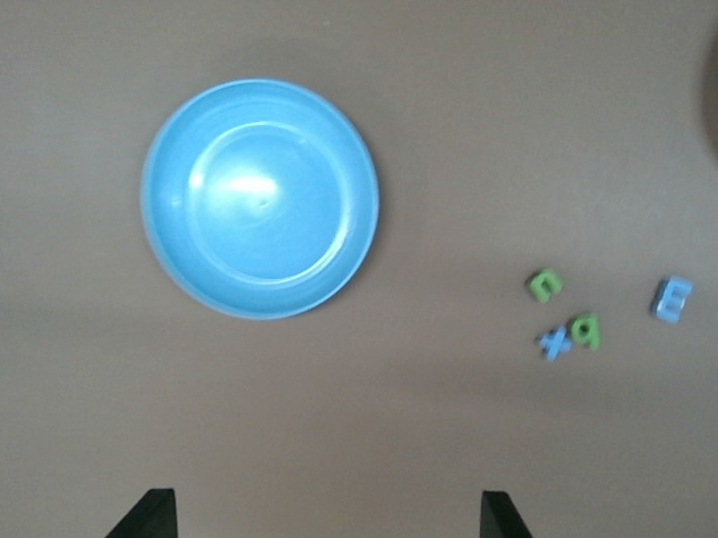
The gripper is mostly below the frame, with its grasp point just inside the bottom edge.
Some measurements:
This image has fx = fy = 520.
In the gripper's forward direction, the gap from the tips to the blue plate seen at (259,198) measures 0.30 m.
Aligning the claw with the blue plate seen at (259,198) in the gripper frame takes 0.08 m to the left and 0.15 m up.
